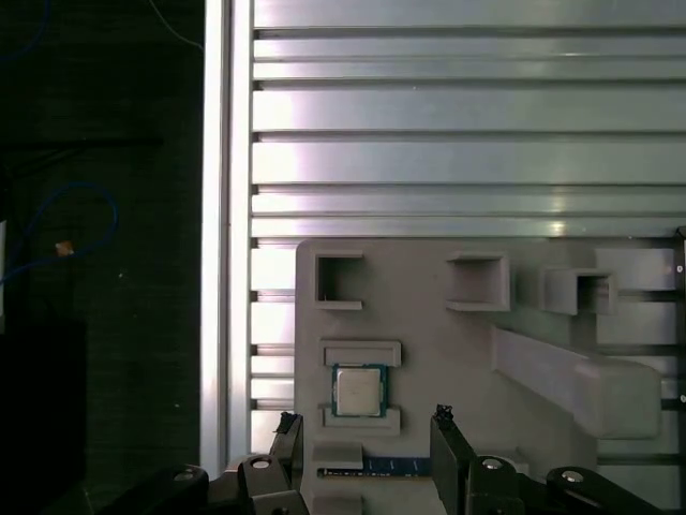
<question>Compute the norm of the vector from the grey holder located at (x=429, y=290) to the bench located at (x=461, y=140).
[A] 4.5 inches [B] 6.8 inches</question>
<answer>[A] 4.5 inches</answer>
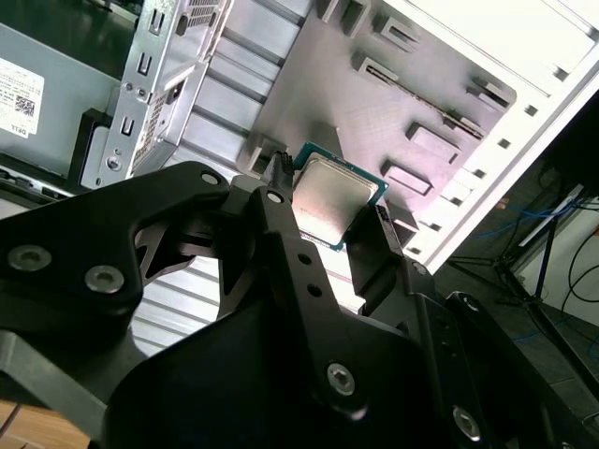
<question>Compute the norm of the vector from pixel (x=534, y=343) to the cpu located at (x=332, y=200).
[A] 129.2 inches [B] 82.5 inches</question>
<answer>[B] 82.5 inches</answer>
